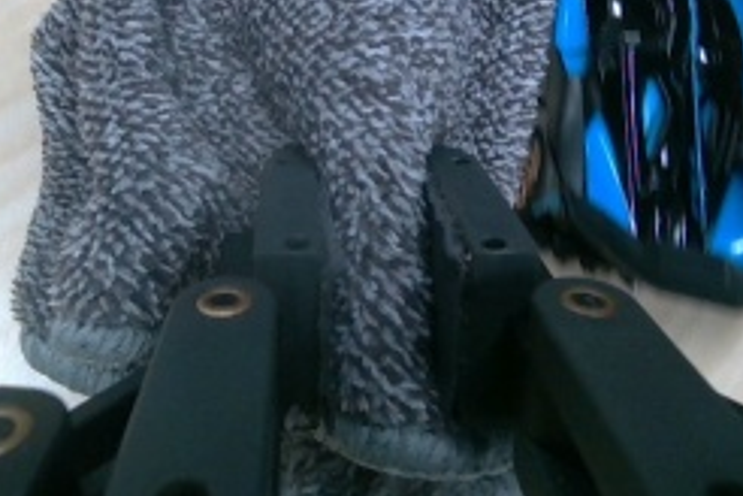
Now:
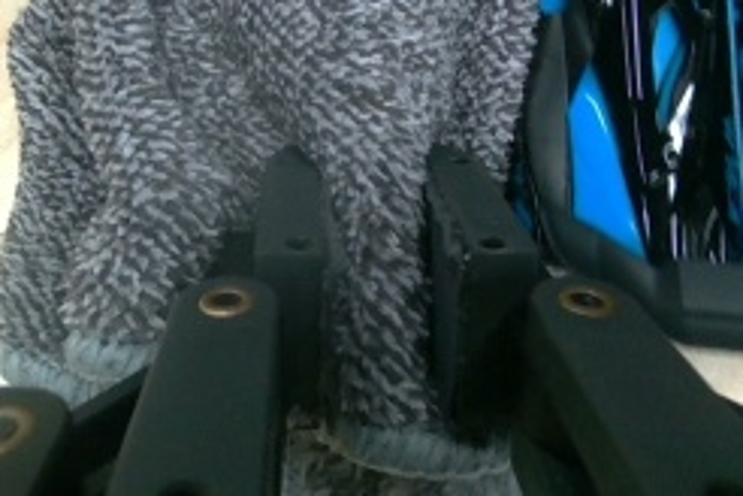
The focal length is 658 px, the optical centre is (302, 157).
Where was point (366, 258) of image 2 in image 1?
moved
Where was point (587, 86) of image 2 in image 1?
[597, 126]
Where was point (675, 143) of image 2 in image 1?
[657, 169]
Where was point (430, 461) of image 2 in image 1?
moved
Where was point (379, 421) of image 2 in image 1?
moved
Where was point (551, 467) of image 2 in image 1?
on the gripper
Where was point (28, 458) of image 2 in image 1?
on the gripper
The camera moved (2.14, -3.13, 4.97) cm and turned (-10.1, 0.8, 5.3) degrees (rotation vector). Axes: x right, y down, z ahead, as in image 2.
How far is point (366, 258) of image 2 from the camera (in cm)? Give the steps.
Match in image 1: it moved, so can't triangulate
Estimated depth ≈ 8.1 cm
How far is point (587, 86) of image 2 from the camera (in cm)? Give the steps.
Match in image 1: (597, 126)
Lens distortion: small
Corrected for the turn = (597, 126) rotated by (10.1, -0.8, -5.3) degrees = (584, -19)
Parallax in y = -19 - 86 = -105 px
Pixels from centre = -19 - 157 = -176 px
Depth = (focal length · move down - pixels from centre · move ahead) / parallax = (658 · (-3.13) - (-176) · 4.97) / (-105) = (-2059.54 - (-874.72)) / (-105) = -1184.82 / (-105) = 11.3 cm
